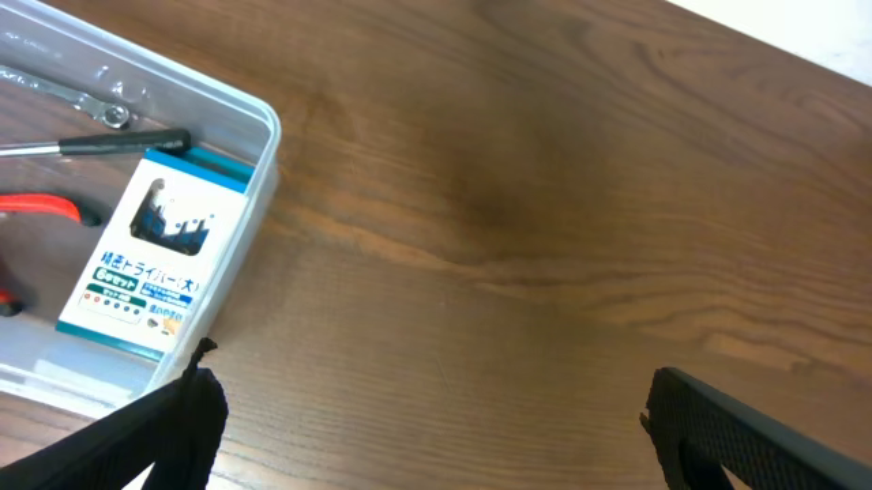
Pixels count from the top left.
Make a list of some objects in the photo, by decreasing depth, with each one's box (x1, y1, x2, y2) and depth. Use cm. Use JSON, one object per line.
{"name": "silver wrench", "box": [0, 65, 131, 129], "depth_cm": 32.6}
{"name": "black handled screwdriver", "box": [0, 129, 191, 158], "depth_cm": 32.2}
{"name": "clear plastic bin", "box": [0, 0, 281, 416], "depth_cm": 30.2}
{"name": "red handled pliers", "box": [0, 193, 101, 317], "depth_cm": 29.9}

